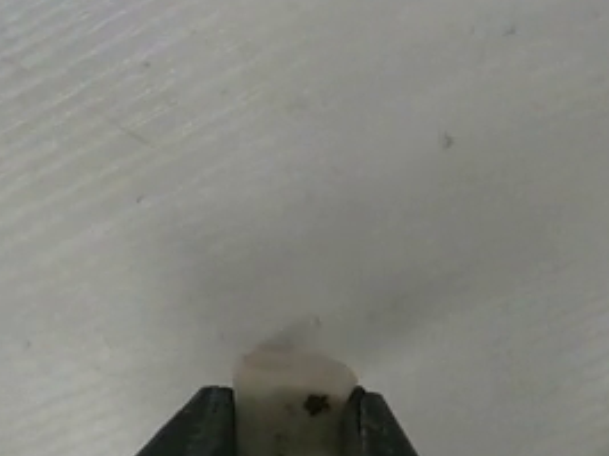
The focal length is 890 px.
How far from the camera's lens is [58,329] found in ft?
0.512

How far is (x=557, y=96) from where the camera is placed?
0.148 meters

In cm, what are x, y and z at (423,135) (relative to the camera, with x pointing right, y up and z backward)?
(2.0, 1.5, -14.9)

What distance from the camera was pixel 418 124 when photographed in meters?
0.148

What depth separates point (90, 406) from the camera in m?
0.161

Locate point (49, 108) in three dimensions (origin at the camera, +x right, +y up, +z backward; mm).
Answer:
(-40, 19, -144)

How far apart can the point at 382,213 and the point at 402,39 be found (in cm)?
2.9

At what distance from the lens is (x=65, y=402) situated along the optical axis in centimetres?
16.1

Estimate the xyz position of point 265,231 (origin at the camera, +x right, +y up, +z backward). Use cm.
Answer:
(-0.7, -0.1, -15.2)

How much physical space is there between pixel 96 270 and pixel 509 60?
0.077 m

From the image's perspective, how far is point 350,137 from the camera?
0.148 meters

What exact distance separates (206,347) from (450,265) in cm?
4.6

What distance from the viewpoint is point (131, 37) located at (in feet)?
0.463

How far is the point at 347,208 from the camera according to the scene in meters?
0.152

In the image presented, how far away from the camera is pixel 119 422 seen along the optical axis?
0.163m
